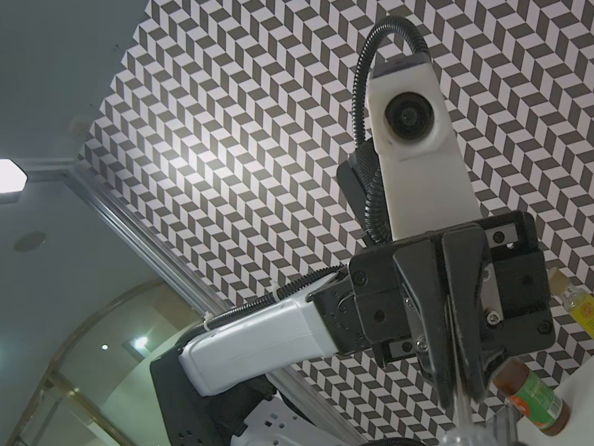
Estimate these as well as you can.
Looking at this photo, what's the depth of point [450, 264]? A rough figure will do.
15cm
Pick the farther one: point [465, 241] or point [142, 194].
point [142, 194]
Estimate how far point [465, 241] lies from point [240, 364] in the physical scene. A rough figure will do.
28cm
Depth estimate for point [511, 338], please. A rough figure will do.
16cm
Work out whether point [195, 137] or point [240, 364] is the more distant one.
point [195, 137]
